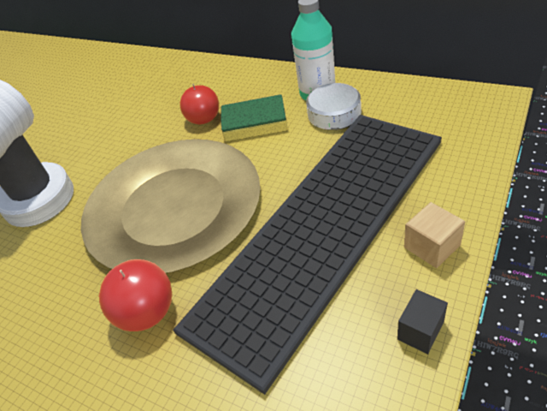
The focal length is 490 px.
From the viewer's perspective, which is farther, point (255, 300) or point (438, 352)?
point (255, 300)

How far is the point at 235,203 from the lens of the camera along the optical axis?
0.679m

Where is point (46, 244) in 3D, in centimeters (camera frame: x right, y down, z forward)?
(-32.7, 5.6, 69.5)

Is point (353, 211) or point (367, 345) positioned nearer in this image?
point (367, 345)

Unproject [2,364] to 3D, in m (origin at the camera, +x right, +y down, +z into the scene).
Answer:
(-0.321, 0.188, 0.570)

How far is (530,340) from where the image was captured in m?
1.229

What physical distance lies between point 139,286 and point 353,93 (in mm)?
447

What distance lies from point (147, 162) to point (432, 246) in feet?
1.478

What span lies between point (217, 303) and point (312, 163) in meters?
0.267

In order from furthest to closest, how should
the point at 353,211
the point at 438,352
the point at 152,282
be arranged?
the point at 353,211, the point at 152,282, the point at 438,352

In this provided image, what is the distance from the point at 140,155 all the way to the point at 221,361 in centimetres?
39.2

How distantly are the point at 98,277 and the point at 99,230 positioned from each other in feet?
0.245

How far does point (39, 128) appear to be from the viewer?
2.984 ft

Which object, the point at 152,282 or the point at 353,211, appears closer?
the point at 152,282

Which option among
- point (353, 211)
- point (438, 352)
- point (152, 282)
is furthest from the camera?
point (353, 211)

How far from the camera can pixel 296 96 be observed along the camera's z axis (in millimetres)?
850

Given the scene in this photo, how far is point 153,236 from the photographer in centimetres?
66.8

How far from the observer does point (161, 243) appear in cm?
65.7

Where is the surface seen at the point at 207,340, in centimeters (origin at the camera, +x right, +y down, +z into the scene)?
(-7.3, 14.8, 53.6)

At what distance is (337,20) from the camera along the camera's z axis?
3.407 ft

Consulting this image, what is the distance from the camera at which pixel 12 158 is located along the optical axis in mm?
668

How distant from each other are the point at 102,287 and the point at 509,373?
103.4 cm

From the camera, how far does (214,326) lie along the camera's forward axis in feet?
1.794
